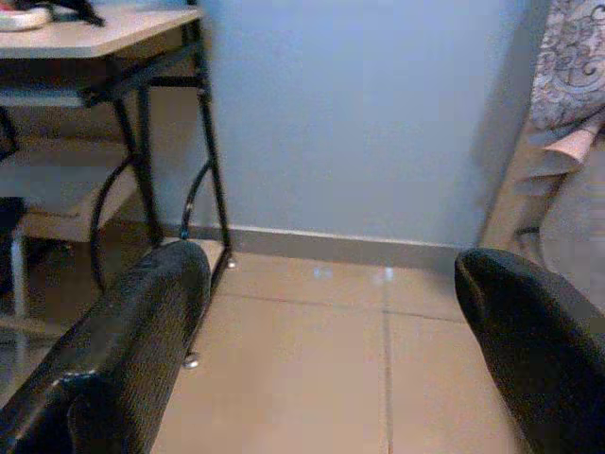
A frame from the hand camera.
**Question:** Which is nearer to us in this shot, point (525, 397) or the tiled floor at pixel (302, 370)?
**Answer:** point (525, 397)

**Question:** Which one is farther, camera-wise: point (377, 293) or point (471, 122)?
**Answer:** point (377, 293)

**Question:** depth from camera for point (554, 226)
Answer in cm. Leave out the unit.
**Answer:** 79.3

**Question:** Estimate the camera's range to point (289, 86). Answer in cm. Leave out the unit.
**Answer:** 87.8

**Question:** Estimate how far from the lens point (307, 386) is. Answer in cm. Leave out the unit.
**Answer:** 86.0

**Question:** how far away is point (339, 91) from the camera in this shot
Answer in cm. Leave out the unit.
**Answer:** 86.7

